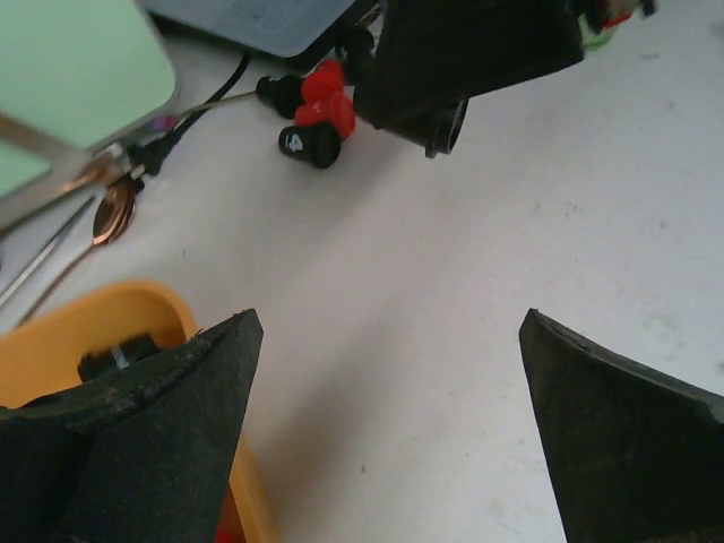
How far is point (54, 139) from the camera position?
0.327 metres

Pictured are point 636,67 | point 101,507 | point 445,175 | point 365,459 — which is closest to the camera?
point 101,507

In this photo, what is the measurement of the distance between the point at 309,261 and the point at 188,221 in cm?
11.4

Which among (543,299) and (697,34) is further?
(697,34)

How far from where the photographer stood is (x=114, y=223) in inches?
13.90

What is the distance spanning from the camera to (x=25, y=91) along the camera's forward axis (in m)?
0.317

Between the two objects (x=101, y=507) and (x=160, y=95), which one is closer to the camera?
(x=101, y=507)

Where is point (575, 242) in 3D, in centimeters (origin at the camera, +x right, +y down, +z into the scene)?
(14.3, -2.1, 29.6)

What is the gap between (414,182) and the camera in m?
0.341

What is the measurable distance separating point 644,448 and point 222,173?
363mm

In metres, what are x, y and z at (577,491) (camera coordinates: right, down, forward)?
(0.050, 0.051, 0.102)

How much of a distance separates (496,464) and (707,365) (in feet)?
0.436

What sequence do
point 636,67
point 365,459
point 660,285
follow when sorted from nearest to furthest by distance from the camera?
point 365,459 → point 660,285 → point 636,67

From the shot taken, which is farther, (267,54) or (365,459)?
(267,54)

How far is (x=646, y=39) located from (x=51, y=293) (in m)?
0.537

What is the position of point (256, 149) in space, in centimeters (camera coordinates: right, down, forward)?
(-9.3, -10.7, 38.4)

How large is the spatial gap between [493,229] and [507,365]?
0.098 meters

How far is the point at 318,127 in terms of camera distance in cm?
34.1

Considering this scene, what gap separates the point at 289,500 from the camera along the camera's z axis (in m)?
0.246

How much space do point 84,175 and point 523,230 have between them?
347 mm

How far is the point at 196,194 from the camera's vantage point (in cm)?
37.0

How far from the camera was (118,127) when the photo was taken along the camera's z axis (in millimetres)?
348

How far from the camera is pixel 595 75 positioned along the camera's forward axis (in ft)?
1.206
